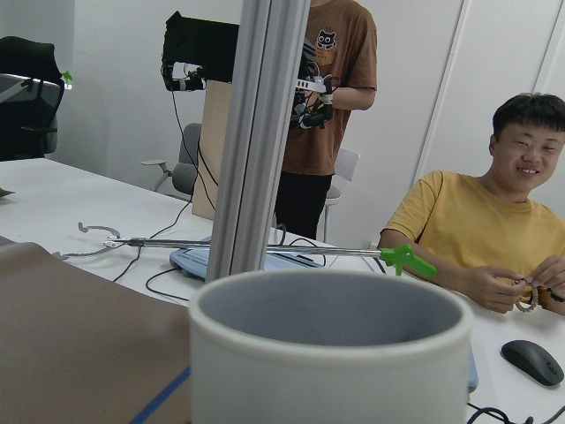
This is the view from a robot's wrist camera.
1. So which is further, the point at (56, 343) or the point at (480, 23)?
point at (480, 23)
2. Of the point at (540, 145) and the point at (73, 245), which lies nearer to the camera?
point at (73, 245)
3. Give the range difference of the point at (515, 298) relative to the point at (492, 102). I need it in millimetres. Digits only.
-1140
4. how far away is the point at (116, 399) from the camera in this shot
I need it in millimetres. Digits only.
389
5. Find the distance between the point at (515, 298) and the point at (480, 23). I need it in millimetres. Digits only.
1612
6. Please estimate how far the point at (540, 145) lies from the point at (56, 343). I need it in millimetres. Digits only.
1150
